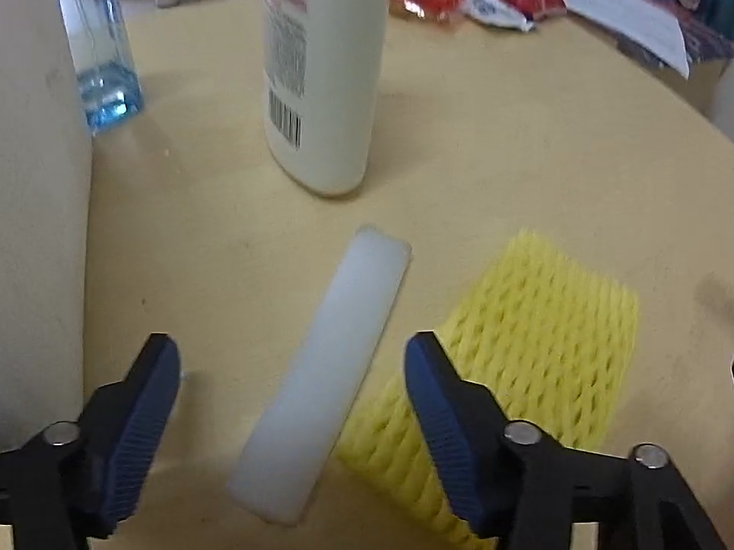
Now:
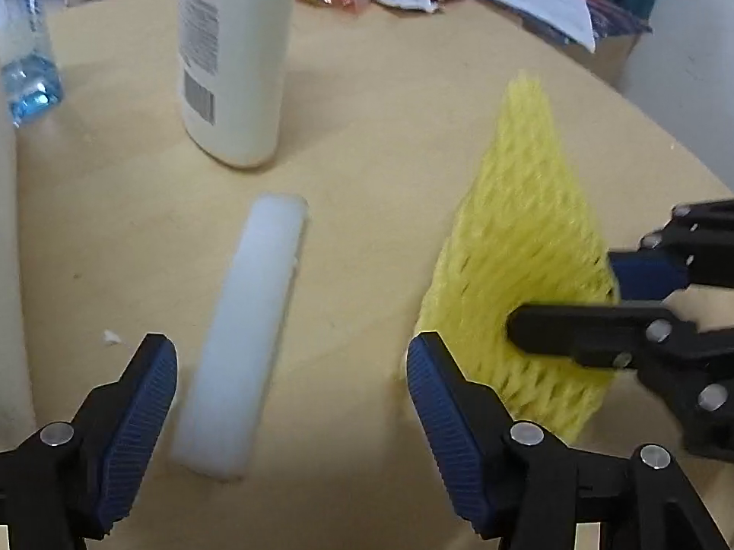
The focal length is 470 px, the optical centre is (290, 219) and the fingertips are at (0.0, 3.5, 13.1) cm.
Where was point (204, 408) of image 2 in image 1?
[267, 449]
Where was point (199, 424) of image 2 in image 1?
[259, 464]
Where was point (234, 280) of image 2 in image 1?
[311, 319]
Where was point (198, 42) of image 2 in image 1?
[284, 60]
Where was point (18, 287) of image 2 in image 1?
[81, 309]
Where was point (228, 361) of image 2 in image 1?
[297, 405]
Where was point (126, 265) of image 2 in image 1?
[197, 295]
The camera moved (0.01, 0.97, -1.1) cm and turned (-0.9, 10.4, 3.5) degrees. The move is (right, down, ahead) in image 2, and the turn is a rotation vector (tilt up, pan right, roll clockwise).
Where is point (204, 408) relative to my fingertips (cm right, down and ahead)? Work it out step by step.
In image 1: (267, 449)
Lens distortion: too large to triangulate
Depth by eye ≈ 12.5 cm
Right of the camera ≈ -2.4 cm
Down from the camera ≈ 5.4 cm
Offset = (right, down, depth) - fingertips = (-2.4, 5.4, 12.5) - (0.0, 3.5, 13.1) = (-2.4, 1.9, -0.6) cm
Would closing now pinch that exact spot? maybe
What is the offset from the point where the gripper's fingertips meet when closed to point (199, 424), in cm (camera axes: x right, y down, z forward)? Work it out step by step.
In image 1: (259, 464)
Lens distortion: too large to triangulate
Depth by eye ≈ 12.2 cm
Right of the camera ≈ -2.6 cm
Down from the camera ≈ 5.8 cm
Offset = (right, down, depth) - fingertips = (-2.6, 5.8, 12.2) - (0.0, 3.5, 13.1) = (-2.6, 2.3, -0.9) cm
Would closing now pinch that exact spot? no
